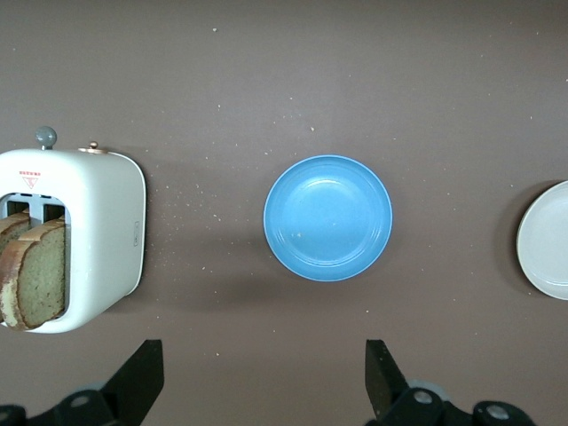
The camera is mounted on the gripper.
Laying a cloth over one half of the frame, right or left, which half leaves the round beige plate at (550, 240) uncovered?
left
If air were blown at the round beige plate at (550, 240) from the outside inward toward the photo's middle, which way would the round beige plate at (550, 240) be pushed, left or right?
left
